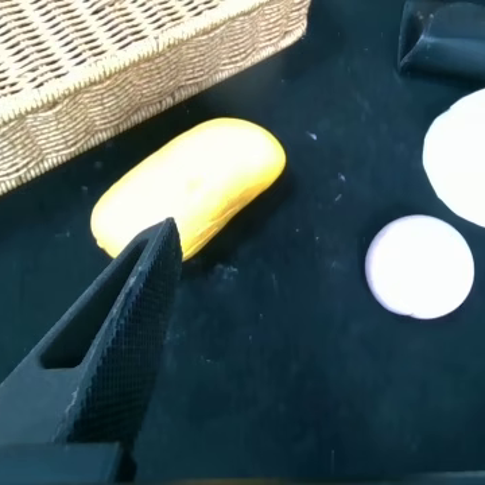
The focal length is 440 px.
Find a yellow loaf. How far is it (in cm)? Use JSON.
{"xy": [210, 170], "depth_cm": 24.4}
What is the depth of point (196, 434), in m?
0.25
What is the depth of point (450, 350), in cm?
29.8
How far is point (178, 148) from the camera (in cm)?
24.5
